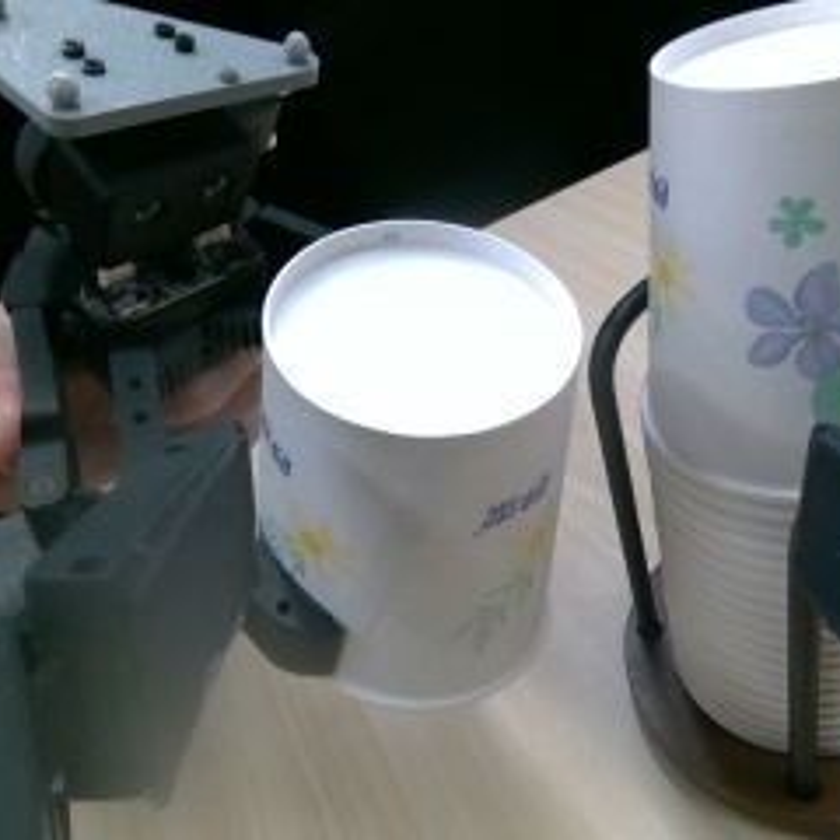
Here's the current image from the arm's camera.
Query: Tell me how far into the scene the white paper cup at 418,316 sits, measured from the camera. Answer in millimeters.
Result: The depth is 129 mm.
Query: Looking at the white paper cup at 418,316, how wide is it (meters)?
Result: I'd say 0.051 m.
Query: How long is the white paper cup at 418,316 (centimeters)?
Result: Roughly 9.5 cm at its longest.
